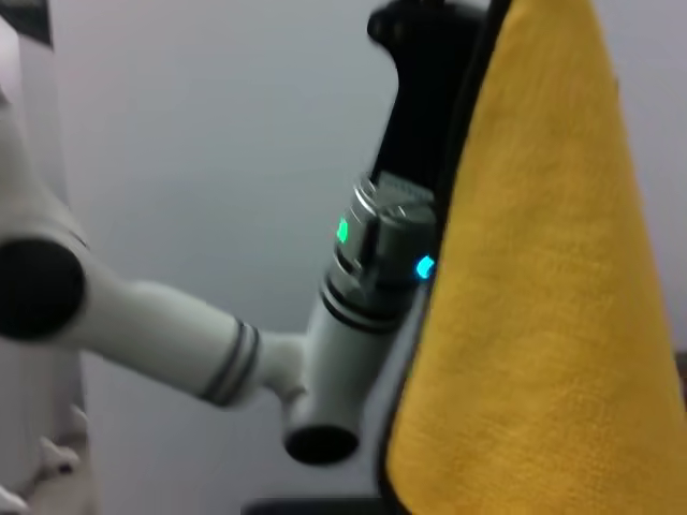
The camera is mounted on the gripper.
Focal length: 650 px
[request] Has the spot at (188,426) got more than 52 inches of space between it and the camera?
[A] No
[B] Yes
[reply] [A] No
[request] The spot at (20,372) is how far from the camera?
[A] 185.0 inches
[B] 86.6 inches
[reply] [B] 86.6 inches
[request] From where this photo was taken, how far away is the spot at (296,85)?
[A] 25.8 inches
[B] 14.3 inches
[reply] [A] 25.8 inches
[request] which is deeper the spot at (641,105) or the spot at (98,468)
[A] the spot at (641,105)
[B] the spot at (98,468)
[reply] [B] the spot at (98,468)
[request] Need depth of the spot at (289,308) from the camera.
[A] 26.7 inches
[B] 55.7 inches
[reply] [A] 26.7 inches
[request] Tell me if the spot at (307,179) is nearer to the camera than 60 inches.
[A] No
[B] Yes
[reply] [B] Yes
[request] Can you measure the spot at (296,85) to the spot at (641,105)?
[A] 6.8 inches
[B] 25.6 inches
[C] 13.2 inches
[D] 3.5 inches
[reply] [C] 13.2 inches
